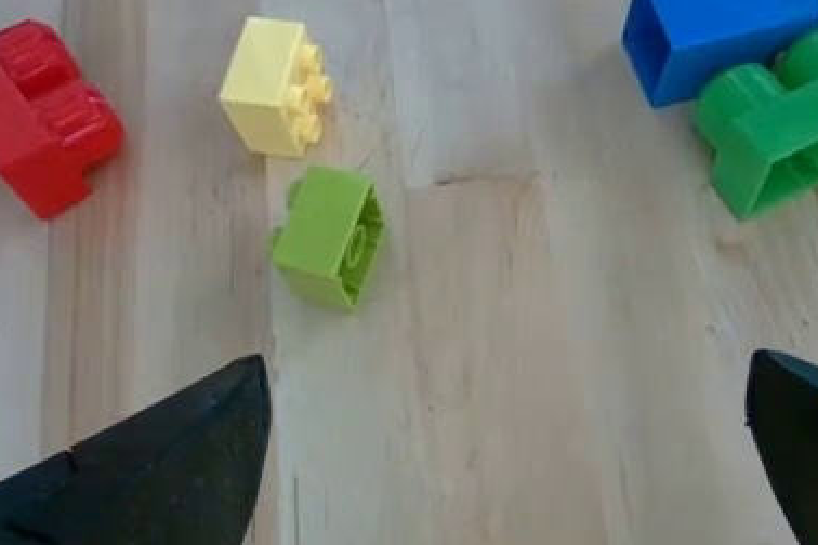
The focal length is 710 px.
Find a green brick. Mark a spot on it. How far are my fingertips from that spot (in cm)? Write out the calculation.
Where the fingertips would meet: at (529, 395), depth ≈ 10.9 cm
Green brick: at (325, 243), depth ≈ 19.4 cm
Ahead = object depth - fingertip depth = 19.4 - 10.9 = 8.5 cm
Right of the fingertips ≈ -4.8 cm
Down from the fingertips ≈ -2.7 cm
Distance = √(ahead² + right² + down²) = √(8.5² + (-4.8)² + (-2.7)²) = 10.1 cm
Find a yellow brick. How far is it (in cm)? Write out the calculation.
Position in the image: (278, 87)
Edges: (258, 152), (297, 21)
Apparent size = √((297 - 258)² + (152 - 21)²) = 137 px
Real size ≈ 4.4 cm
Distance from the camera = focal length · real size / apparent size = 710 · 4.4 / 137 = 22.8 cm
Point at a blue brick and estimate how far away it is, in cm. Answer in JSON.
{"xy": [719, 11], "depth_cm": 21.8}
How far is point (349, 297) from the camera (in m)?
0.210
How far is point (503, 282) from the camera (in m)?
0.221
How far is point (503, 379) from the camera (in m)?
0.210
